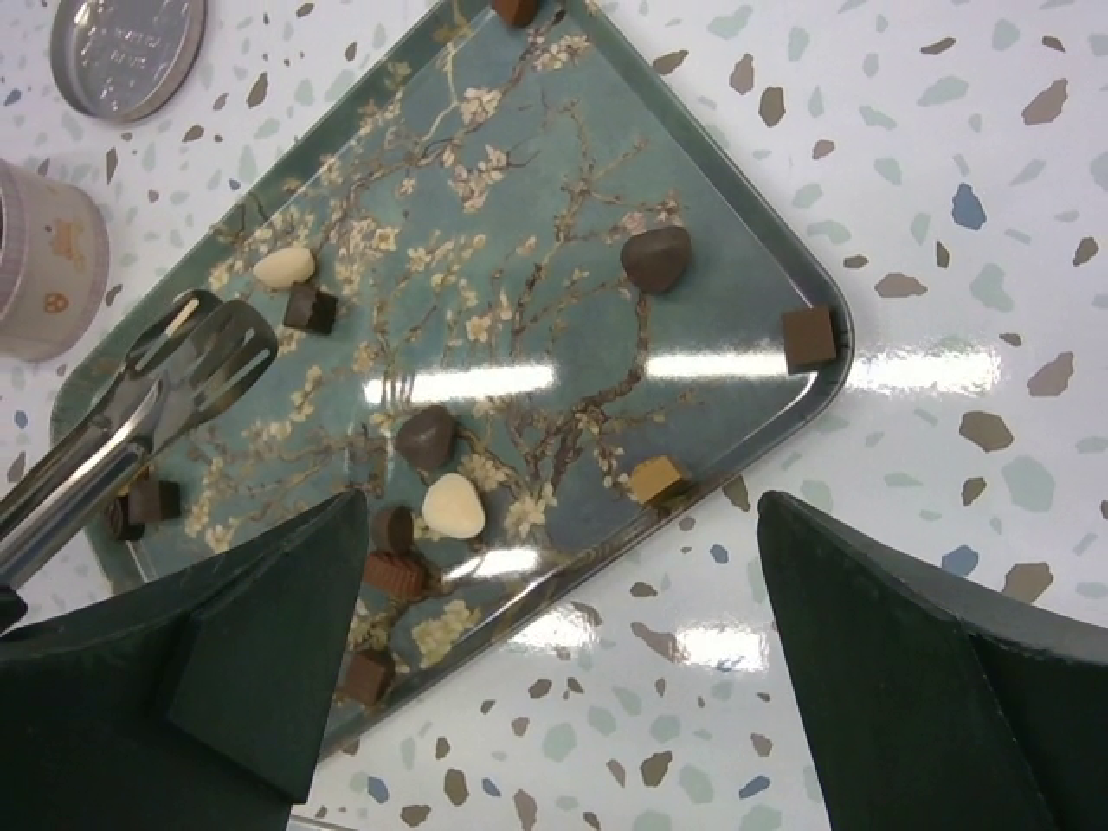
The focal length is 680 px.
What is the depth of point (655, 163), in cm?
34.4
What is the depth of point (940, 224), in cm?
30.2
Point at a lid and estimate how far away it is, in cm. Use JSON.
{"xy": [122, 52], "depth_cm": 48.8}
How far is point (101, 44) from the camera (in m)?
0.497
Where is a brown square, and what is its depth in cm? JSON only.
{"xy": [809, 333], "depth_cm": 29.8}
